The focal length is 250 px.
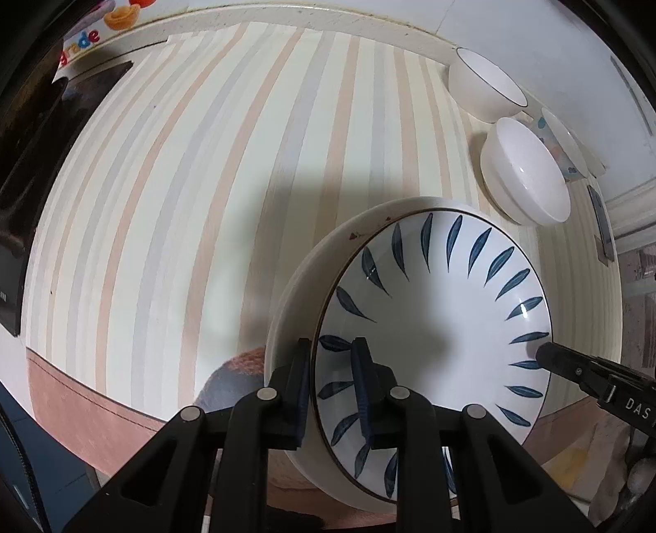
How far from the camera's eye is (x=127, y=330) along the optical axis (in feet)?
0.439

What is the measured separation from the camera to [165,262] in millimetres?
150

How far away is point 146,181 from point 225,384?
0.168 m

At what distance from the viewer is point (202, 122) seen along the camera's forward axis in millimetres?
179

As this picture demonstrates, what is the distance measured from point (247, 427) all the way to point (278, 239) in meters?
0.124

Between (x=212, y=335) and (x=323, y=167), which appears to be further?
(x=323, y=167)

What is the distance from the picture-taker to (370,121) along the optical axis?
0.670 ft

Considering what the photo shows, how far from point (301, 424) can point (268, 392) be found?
0.016 meters

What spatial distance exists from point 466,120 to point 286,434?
337mm

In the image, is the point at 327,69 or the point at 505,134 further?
the point at 327,69

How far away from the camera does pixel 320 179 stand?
0.181 m

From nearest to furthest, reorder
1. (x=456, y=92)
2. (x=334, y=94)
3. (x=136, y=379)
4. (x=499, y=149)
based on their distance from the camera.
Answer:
(x=136, y=379)
(x=499, y=149)
(x=334, y=94)
(x=456, y=92)

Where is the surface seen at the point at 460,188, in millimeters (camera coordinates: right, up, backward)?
(121, 73, -203)

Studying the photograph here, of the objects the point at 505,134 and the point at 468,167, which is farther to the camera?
the point at 468,167

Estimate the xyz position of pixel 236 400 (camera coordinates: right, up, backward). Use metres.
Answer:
(-0.059, -0.084, -0.138)

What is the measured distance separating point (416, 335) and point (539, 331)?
105mm

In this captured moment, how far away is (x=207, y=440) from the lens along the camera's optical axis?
58 mm

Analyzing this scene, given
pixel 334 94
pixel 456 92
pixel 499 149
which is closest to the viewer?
pixel 499 149

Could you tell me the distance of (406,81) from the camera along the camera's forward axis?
23.4 cm

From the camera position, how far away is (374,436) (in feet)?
0.198

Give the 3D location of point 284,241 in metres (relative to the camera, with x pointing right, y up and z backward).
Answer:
(-0.029, 0.016, -0.166)

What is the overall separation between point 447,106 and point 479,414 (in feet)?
1.020

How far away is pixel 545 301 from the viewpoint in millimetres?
135
